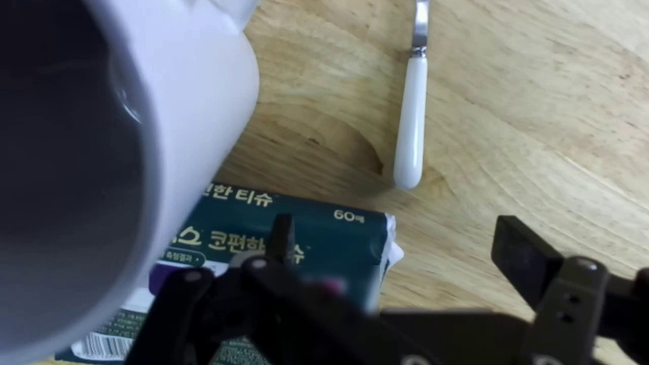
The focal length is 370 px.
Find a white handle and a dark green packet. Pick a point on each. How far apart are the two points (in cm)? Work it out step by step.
White handle: at (408, 156), depth ≈ 17.6 cm
Dark green packet: at (346, 252), depth ≈ 17.1 cm
Gap in the image plane ≈ 5.4 cm
Depth gap = 17.6 - 17.1 = 0.5 cm
Straight-line distance = √(gap in the image plane² + depth gap²) = √(5.4² + 0.5²) = 5.4 cm
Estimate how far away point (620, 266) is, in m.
0.204
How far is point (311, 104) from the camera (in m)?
0.175
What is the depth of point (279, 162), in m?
0.185
